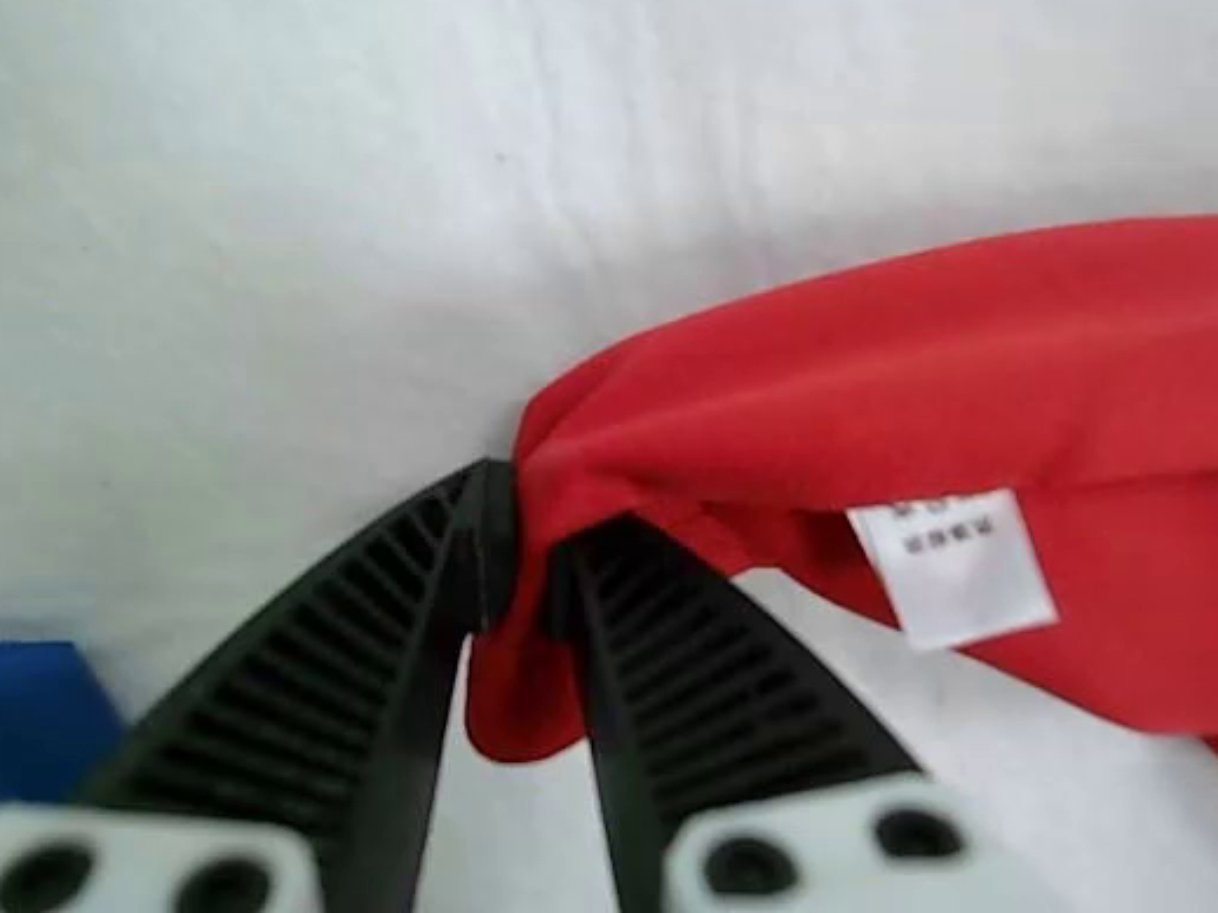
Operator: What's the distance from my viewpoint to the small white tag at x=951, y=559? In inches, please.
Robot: Around 5.0 inches.
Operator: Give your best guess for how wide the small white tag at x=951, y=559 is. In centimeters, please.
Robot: Around 1.9 centimeters.
